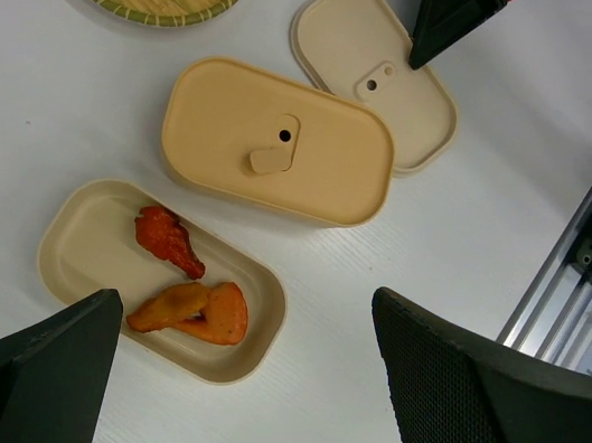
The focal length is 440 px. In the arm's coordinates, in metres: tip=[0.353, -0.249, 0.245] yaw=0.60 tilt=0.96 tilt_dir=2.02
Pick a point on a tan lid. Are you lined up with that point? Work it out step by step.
Tan lid: at (351, 44)
Going straight down, the gripper lands at: (189, 286)
Gap right in the image: about 0.151 m
Gap up in the image: about 0.224 m
Image right, in the arm's axes = (cos(yaw), sin(yaw)) = (cos(0.60), sin(0.60)) = (0.825, 0.565)
Image up, in the arm's axes = (-sin(yaw), cos(yaw)) = (-0.565, 0.825)
Move = gap right * image right + gap up * image up = 0.151 * (0.825, 0.565) + 0.224 * (-0.565, 0.825) = (-0.002, 0.270) m
Goal = tip + move = (0.353, -0.249) + (-0.002, 0.270) = (0.351, 0.021) m
Length of the move = sqrt((-0.002)^2 + 0.270^2) = 0.270 m
Lined up (within 0.02 m)? 0.270 >= 0.02, so no
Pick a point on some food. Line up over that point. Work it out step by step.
Food: at (162, 236)
Going straight down, the gripper lands at: (189, 286)
Gap right in the image: about -0.021 m
Gap up in the image: about 0.038 m
Image right, in the arm's axes = (cos(yaw), sin(yaw)) = (cos(0.60), sin(0.60)) = (0.825, 0.565)
Image up, in the arm's axes = (-sin(yaw), cos(yaw)) = (-0.565, 0.825)
Move = gap right * image right + gap up * image up = -0.021 * (0.825, 0.565) + 0.038 * (-0.565, 0.825) = (-0.039, 0.019) m
Goal = tip + move = (0.353, -0.249) + (-0.039, 0.019) = (0.314, -0.230) m
Length of the move = sqrt((-0.039)^2 + 0.019^2) = 0.043 m
Lined up already (within 0.02 m)? 0.043 >= 0.02, so no
